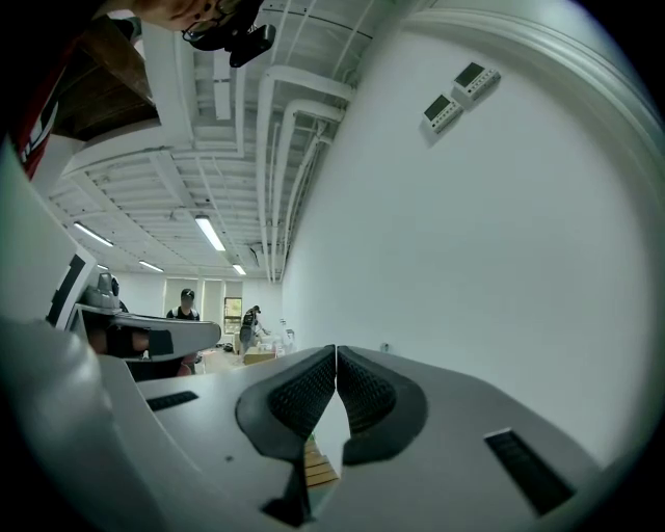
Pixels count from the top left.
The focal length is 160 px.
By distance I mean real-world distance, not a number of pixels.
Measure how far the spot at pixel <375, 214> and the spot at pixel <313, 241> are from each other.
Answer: 91.0 centimeters.
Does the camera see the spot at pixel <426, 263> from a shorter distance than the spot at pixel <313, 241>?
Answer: Yes.
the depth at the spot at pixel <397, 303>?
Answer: 39.1 centimeters.
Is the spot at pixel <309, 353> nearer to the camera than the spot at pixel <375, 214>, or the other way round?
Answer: The spot at pixel <309, 353>.
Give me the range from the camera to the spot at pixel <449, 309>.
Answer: 25.5 centimeters.
